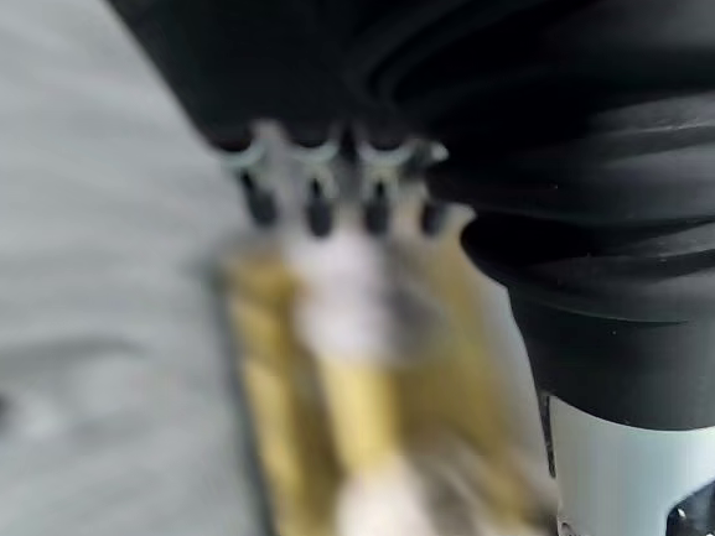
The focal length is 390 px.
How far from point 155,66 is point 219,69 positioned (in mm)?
16

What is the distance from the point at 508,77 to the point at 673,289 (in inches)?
1.50

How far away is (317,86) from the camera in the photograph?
8.4 centimetres

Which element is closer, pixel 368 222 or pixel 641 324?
pixel 641 324

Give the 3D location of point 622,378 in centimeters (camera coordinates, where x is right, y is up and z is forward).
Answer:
(5.0, -2.1, 7.0)

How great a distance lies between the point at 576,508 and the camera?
9.4 cm

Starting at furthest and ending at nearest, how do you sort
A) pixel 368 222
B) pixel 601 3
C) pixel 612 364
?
1. pixel 368 222
2. pixel 612 364
3. pixel 601 3

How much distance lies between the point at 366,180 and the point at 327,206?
0.03 metres

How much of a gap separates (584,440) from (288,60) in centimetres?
10.3

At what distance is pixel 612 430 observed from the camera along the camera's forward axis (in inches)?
3.05

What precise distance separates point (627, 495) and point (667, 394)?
0.110 ft

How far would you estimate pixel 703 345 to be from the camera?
62 mm

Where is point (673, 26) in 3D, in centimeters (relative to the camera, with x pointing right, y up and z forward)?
(3.4, 2.6, 4.3)

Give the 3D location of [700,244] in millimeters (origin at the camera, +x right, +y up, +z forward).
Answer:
(49, 3, 54)

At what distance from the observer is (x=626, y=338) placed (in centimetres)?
6.6

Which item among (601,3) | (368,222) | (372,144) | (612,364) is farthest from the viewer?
(368,222)

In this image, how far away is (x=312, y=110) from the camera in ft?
0.30

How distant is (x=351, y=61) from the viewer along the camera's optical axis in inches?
2.85

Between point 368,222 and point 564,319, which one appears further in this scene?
point 368,222

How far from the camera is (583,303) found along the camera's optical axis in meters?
0.06

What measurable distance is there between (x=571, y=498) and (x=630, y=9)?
0.10m

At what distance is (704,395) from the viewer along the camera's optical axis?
66 mm

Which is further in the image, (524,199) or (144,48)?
(144,48)
